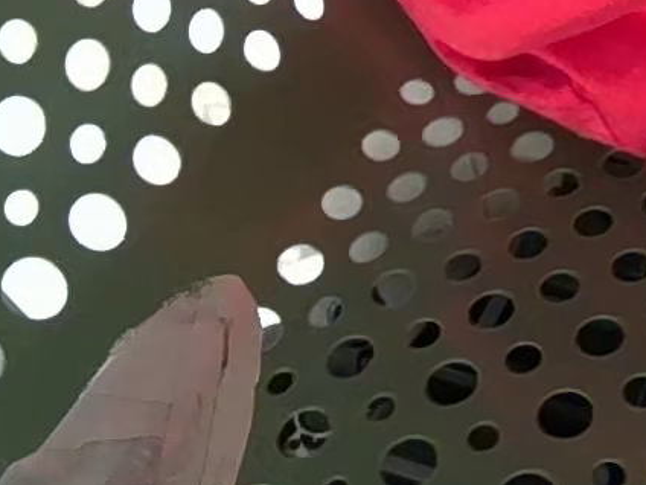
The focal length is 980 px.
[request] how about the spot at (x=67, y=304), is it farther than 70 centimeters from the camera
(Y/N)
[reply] N
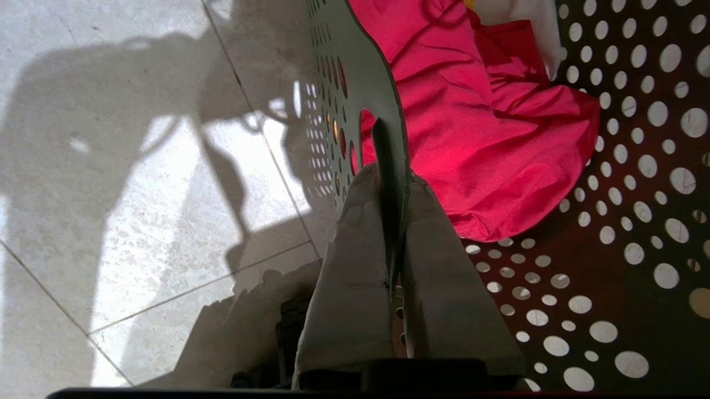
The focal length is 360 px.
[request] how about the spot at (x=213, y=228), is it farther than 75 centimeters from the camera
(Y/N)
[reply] N
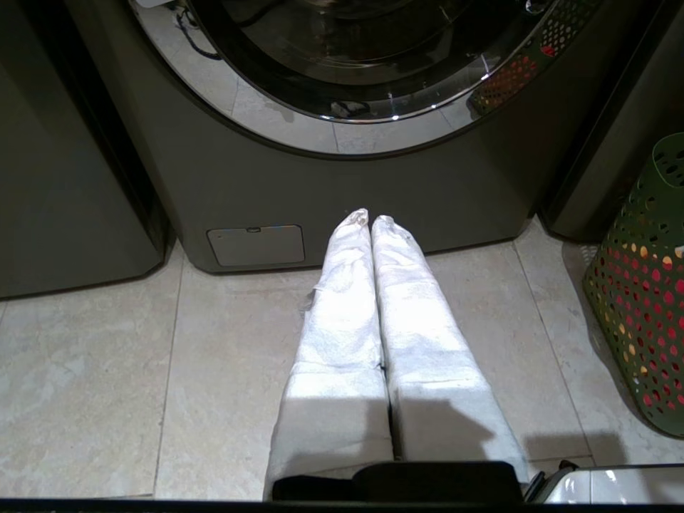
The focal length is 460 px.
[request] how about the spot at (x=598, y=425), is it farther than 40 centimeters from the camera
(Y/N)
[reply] Y
